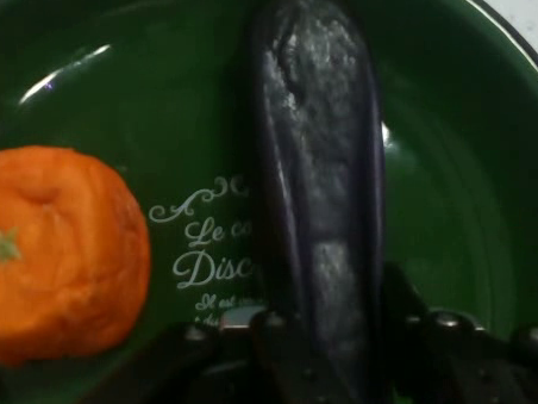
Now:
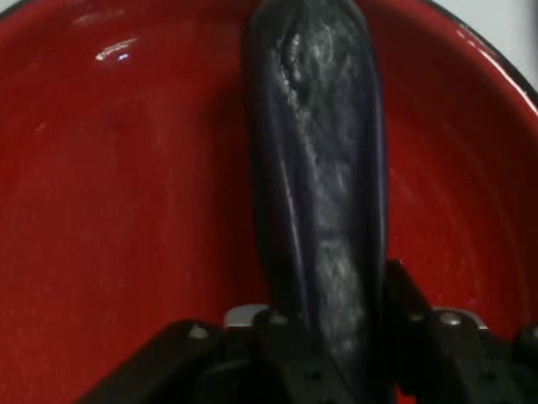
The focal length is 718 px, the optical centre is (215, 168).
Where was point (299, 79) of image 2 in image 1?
moved
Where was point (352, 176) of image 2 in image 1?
moved
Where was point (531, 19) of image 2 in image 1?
out of view
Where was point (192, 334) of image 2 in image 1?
on the gripper
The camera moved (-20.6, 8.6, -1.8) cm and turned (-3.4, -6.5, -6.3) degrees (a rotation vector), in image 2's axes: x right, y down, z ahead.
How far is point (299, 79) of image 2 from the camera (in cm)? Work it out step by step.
In image 1: it moved, so can't triangulate
Depth ≈ 17.8 cm
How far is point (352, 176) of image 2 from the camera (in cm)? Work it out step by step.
In image 1: it moved, so can't triangulate
Depth ≈ 17.5 cm
